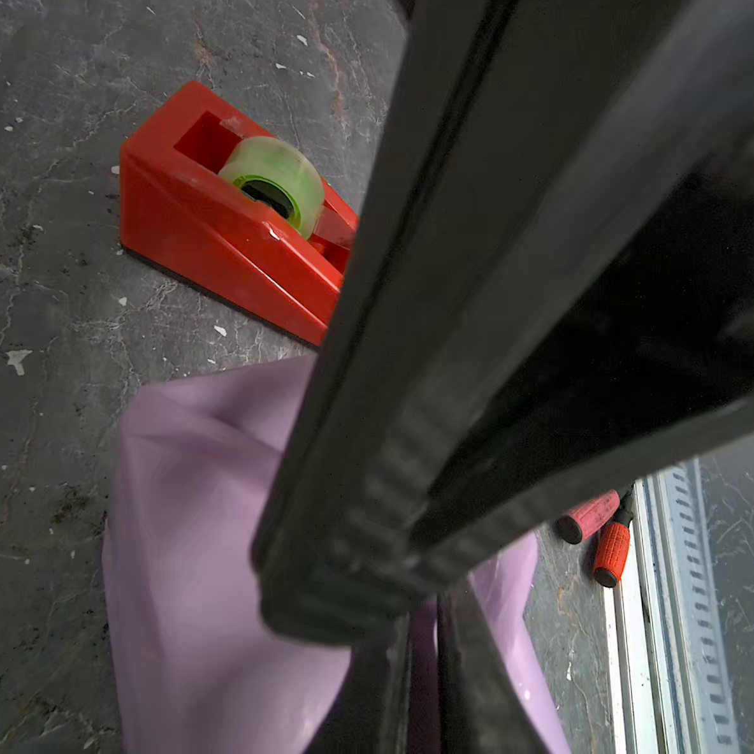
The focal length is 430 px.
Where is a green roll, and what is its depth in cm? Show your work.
Pixel: (267, 168)
Endpoints: (264, 202), (301, 153)
Size in the image = √((301 - 264)² + (202 - 153)²) = 61 px
Actual size ≈ 2.7 cm
Distance from the camera = focal length × actual size / size in the image = 430 × 2.7 / 61 = 19.0 cm
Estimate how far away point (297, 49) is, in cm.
35.7
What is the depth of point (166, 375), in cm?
21.0
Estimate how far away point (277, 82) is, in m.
0.328
